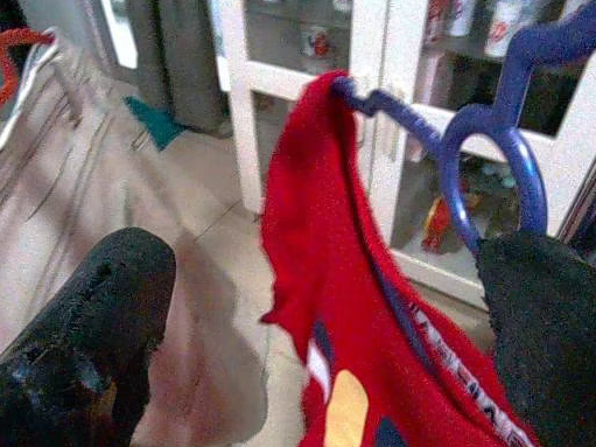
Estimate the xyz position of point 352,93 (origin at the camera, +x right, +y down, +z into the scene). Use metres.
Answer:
(0.026, -0.061, 0.221)

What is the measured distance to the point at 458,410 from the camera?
0.528 feet

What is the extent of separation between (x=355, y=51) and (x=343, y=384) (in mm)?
665

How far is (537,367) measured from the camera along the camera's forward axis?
0.078m

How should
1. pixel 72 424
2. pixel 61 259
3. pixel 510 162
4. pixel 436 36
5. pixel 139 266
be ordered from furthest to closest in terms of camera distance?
pixel 436 36 > pixel 61 259 > pixel 510 162 > pixel 139 266 > pixel 72 424

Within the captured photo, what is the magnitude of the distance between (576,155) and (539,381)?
755mm

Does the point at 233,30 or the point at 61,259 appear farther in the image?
the point at 233,30

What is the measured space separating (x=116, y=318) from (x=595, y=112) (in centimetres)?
76.5

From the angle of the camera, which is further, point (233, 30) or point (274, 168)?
point (233, 30)

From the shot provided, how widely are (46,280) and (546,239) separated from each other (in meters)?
0.242

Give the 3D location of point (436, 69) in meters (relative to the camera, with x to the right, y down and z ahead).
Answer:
(0.234, -0.259, 0.793)

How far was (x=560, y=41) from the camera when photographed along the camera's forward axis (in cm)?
9.0

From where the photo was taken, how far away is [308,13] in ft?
2.996

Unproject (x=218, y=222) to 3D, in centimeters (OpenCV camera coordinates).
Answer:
(-20.6, -0.3, 123.4)

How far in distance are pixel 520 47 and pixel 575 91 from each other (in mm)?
690

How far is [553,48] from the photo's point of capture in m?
0.092

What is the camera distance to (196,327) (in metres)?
0.452

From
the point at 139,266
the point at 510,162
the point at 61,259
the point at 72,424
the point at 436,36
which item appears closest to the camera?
the point at 72,424

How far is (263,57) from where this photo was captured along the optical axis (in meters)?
0.956

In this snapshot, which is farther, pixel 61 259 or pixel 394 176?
pixel 394 176

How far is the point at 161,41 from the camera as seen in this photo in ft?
4.369

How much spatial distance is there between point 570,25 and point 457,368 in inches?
4.67

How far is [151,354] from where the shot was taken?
0.278 ft
